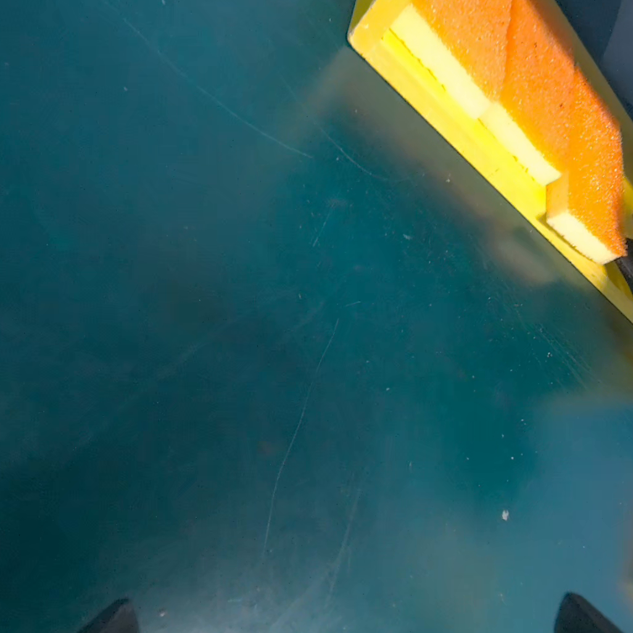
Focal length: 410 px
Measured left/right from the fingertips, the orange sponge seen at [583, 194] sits 15.7 cm to the right.
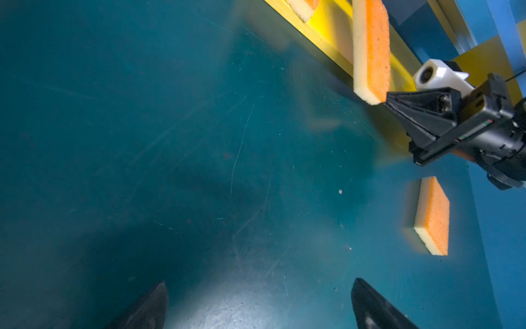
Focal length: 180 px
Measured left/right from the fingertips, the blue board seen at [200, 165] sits 4.3 cm to the left.
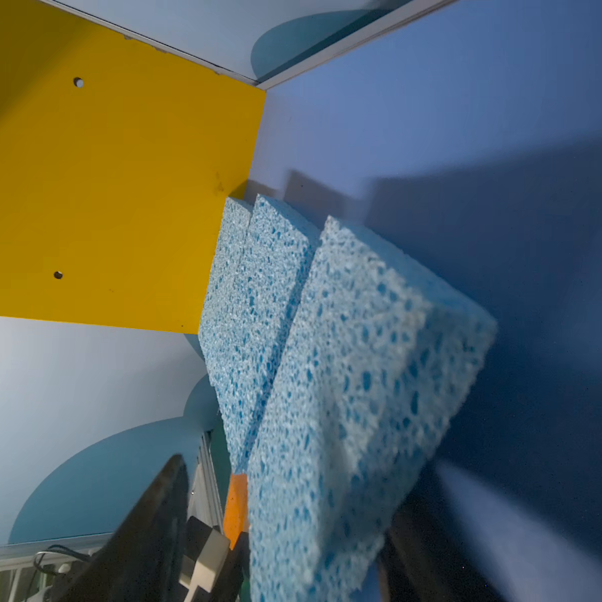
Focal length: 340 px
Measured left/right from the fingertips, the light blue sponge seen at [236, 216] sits 2.2 cm to the left.
